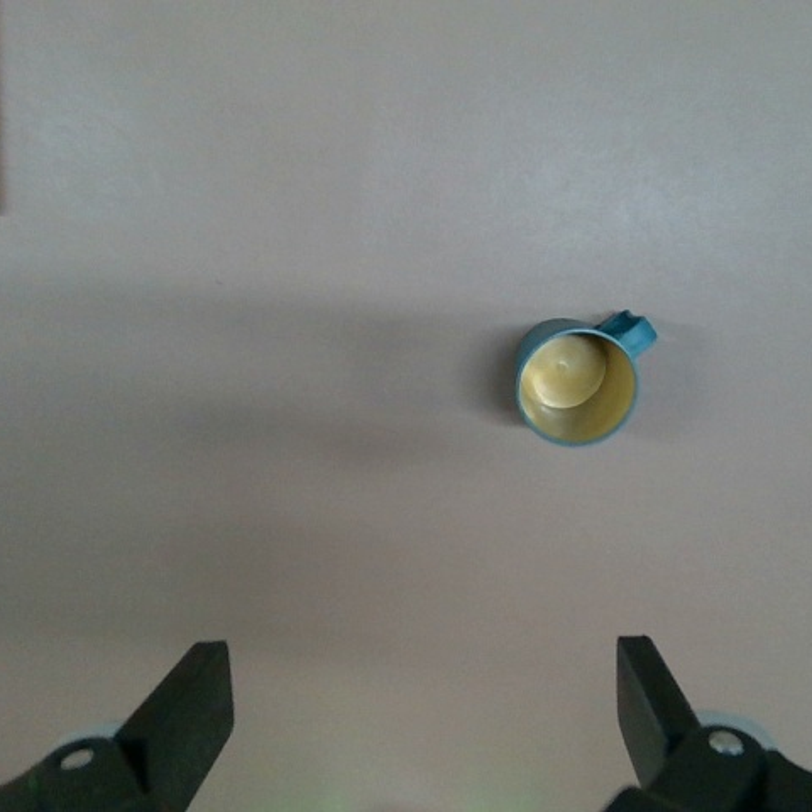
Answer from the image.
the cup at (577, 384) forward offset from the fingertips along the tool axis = 38cm
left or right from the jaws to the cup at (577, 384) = right
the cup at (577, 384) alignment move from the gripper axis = right: 10cm; up: 4cm
